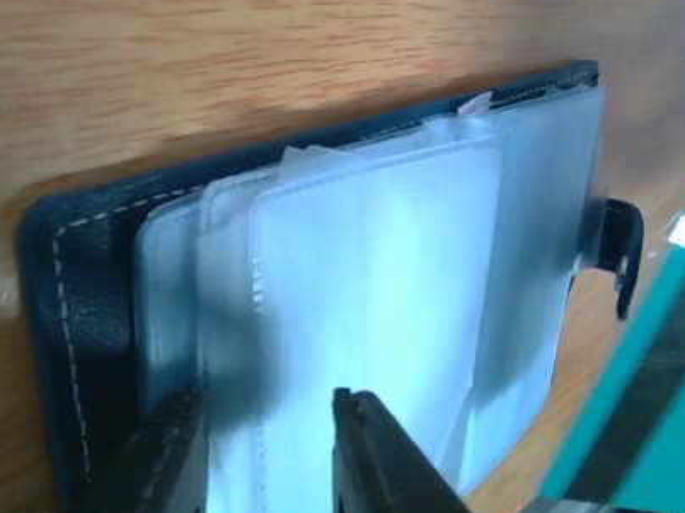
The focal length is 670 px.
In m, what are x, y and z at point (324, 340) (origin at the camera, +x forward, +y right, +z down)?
(0.111, -0.003, 0.013)

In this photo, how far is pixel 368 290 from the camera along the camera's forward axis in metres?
0.12

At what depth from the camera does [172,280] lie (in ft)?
0.28

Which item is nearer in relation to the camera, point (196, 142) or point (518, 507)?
point (196, 142)

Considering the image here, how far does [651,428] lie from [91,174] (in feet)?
0.42

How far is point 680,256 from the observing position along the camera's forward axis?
0.432 ft

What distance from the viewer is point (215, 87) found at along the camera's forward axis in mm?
90

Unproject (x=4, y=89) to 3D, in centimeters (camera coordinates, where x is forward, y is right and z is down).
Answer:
(6.7, -3.7, -1.8)

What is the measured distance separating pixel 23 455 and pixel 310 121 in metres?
0.06

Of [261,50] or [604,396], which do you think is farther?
[604,396]

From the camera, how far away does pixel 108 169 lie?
0.265 ft

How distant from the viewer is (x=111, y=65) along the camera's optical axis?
0.08 meters

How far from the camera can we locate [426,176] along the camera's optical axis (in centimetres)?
11.6

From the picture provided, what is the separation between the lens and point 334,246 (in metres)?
0.10

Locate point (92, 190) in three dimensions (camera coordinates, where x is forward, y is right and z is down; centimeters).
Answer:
(7.9, -3.1, -0.8)

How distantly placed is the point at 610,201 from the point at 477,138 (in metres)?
0.09

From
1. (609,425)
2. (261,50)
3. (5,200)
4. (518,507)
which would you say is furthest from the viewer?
(518,507)

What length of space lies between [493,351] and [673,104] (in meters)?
0.15

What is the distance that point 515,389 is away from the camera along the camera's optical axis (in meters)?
0.18

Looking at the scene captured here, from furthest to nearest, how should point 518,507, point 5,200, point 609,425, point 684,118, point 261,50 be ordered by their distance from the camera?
point 684,118 > point 518,507 > point 609,425 > point 261,50 > point 5,200

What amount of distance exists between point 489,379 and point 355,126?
0.265 feet

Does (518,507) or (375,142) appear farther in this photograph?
(518,507)

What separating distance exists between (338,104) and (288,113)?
12 millimetres
